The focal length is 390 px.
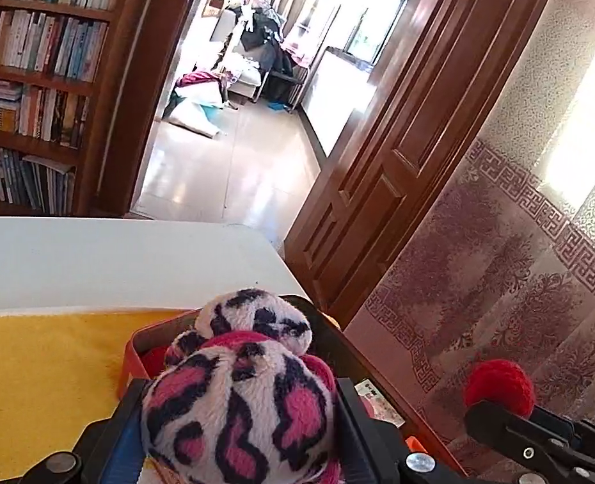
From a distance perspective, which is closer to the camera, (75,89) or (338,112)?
(75,89)

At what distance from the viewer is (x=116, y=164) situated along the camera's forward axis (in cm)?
141.9

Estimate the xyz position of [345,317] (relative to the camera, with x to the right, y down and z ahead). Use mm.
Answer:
(147, 225, 1177)

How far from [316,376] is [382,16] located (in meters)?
4.14

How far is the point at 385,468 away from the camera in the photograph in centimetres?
7.5

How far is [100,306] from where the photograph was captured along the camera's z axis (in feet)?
1.00

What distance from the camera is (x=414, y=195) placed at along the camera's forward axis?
3.386ft

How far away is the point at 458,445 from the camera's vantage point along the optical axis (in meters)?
0.53

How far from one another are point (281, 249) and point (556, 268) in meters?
1.54

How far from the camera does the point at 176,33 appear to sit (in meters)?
1.19

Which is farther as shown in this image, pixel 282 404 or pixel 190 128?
pixel 190 128

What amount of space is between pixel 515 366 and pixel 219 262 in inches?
13.70

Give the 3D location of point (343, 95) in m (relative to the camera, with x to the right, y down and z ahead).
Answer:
(0.487, -1.465, 3.756)

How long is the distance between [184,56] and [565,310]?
9.855 ft

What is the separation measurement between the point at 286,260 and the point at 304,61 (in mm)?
3060

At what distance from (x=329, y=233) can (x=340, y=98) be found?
107.86 inches

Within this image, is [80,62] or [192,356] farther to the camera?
[80,62]

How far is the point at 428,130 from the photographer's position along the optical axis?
40.56 inches

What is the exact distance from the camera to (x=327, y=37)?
162.61 inches

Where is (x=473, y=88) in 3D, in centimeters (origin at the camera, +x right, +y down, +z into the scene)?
(45.8, -39.7, 88.7)

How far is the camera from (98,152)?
4.237 feet

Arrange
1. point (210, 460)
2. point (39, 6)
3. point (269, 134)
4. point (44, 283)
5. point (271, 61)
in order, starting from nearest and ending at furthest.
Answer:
point (210, 460)
point (44, 283)
point (39, 6)
point (269, 134)
point (271, 61)

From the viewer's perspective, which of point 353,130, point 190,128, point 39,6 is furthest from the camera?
point 190,128
